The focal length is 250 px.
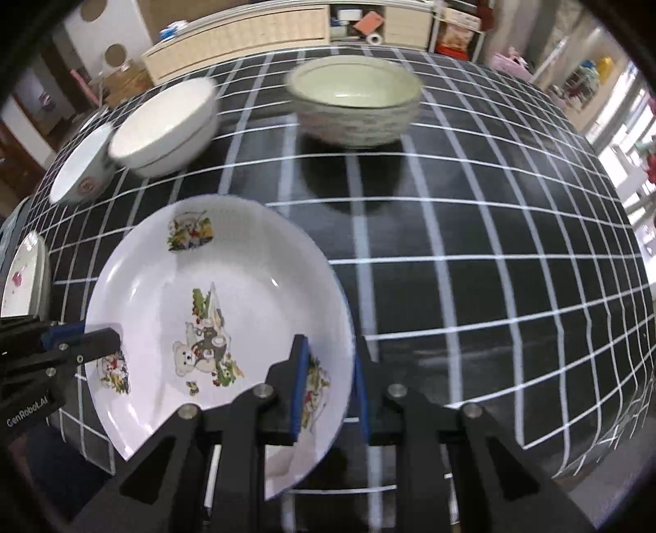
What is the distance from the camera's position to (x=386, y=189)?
0.177 meters

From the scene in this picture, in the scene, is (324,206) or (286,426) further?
(324,206)

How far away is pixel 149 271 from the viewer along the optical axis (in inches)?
5.68

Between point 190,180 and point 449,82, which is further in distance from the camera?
point 449,82

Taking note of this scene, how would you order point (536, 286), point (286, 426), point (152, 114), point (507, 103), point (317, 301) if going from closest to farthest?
point (286, 426) < point (317, 301) < point (536, 286) < point (152, 114) < point (507, 103)

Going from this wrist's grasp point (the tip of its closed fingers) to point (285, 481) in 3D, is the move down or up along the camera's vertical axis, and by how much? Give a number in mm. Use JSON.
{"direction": "down", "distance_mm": 64}

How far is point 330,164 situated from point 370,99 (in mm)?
76

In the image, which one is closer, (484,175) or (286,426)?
(286,426)

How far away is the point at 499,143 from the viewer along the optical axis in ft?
0.650

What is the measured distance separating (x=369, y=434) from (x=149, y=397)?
0.148m

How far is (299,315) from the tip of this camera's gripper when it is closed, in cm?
2.3

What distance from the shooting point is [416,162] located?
0.610 feet

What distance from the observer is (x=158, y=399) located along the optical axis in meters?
0.125

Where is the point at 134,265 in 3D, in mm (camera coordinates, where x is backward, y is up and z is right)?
(-137, 9, -135)

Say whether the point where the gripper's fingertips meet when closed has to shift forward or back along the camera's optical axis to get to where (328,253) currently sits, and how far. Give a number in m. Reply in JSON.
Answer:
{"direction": "forward", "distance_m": 0.032}

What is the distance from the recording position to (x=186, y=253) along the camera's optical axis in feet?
0.489

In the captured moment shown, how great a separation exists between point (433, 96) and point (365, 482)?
37.2 centimetres

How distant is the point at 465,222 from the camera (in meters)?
0.167

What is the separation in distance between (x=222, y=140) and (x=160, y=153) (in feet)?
0.252

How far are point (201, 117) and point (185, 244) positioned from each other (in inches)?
4.04

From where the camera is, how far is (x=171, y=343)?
140 mm

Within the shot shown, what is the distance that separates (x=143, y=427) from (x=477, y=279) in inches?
9.88

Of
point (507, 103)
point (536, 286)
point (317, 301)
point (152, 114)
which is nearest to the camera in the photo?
point (317, 301)

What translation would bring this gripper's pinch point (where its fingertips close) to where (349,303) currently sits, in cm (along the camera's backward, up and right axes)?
(-2.2, 2.1, 1.2)

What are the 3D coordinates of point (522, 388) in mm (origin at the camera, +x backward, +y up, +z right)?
(-124, -78, 137)

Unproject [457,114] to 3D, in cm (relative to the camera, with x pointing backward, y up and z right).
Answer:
(-21.3, 18.6, 14.8)

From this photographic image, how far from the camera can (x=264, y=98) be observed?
229 millimetres
